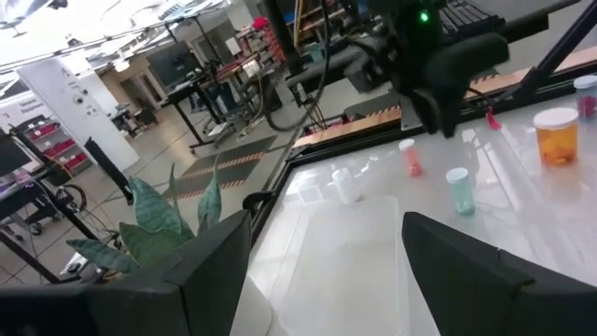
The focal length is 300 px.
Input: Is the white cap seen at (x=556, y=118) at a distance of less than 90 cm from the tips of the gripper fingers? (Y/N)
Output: Y
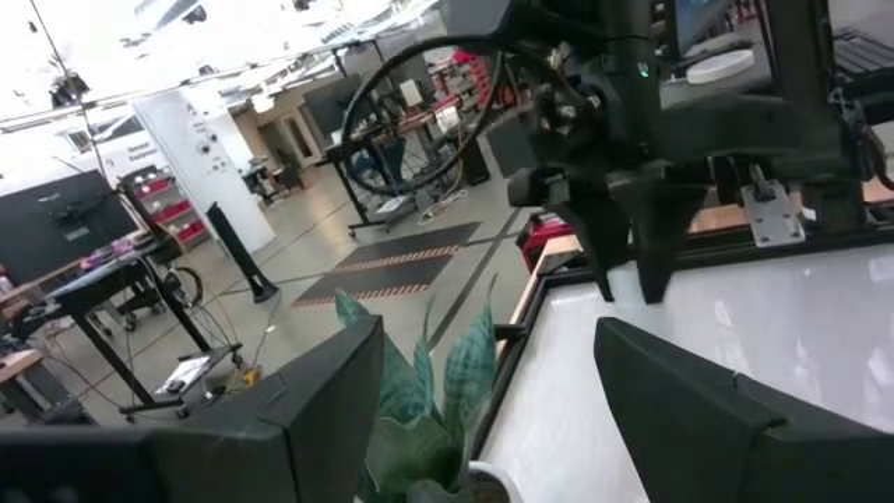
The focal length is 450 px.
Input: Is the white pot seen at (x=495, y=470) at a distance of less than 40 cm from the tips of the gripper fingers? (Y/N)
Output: Y
